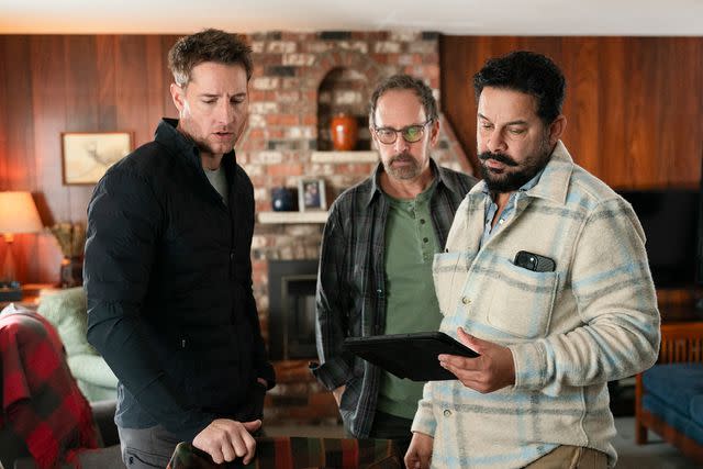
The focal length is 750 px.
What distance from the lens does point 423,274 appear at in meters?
2.05

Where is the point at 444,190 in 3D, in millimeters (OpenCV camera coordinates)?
(265, -126, 2145)

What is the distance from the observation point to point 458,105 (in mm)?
5742

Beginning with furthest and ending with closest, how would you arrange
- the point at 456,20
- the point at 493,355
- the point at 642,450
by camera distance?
1. the point at 456,20
2. the point at 642,450
3. the point at 493,355

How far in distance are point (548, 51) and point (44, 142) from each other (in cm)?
388

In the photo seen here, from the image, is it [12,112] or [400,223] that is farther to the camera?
[12,112]

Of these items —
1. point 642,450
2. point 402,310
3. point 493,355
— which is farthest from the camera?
point 642,450

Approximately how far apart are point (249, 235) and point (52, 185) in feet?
13.9

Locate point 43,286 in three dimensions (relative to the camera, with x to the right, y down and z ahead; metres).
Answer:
(-2.23, 0.37, 5.43)

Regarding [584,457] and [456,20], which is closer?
[584,457]

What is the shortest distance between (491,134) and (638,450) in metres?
3.43

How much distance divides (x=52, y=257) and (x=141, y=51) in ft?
5.49

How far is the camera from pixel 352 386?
2137mm

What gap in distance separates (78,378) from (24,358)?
1543 millimetres

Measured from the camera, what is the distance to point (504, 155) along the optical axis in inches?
56.1

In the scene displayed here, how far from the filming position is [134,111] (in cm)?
557

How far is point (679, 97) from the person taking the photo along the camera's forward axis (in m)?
5.97

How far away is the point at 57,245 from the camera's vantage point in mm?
5512

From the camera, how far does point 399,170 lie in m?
2.09

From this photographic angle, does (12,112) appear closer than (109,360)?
No

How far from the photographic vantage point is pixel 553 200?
1.32 meters

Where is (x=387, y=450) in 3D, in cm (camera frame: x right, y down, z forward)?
(7, 41, 142)

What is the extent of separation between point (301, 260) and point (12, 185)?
2.22m
